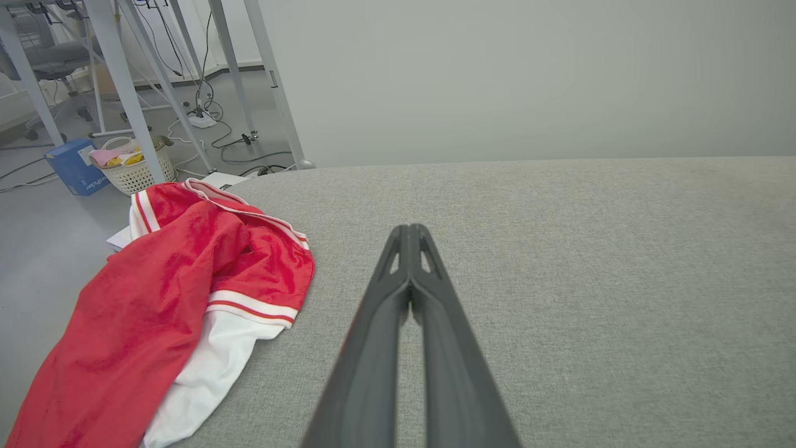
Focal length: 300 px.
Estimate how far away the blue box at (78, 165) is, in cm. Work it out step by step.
Actual size ≈ 21.3 cm
Opposite edges: (65, 143), (94, 192)
Apparent size = sqrt((94 - 65)^2 + (192 - 143)^2) = 57 px
Depth = focal length * actual size / apparent size = 300 * 21.3 / 57 = 112.1 cm
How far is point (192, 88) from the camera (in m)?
2.398
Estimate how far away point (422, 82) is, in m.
0.597
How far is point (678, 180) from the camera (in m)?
0.369
